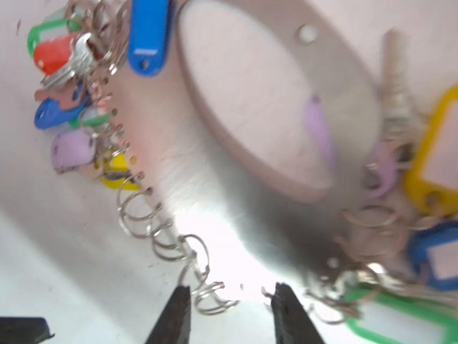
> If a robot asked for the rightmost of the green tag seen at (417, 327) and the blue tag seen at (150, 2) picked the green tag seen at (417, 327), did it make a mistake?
No
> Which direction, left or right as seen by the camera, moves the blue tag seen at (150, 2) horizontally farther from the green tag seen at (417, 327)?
Left
